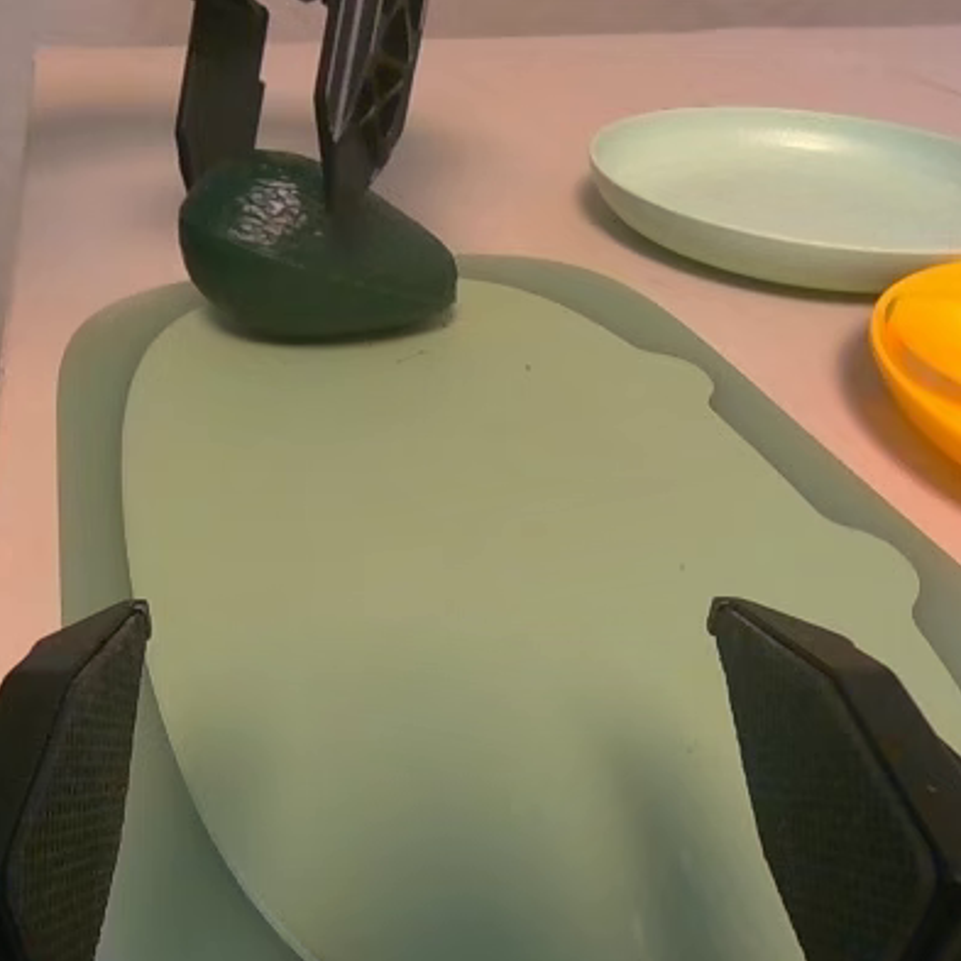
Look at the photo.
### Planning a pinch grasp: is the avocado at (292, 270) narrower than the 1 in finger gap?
no

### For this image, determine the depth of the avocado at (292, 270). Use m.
0.304

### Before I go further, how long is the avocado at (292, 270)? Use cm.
8.6

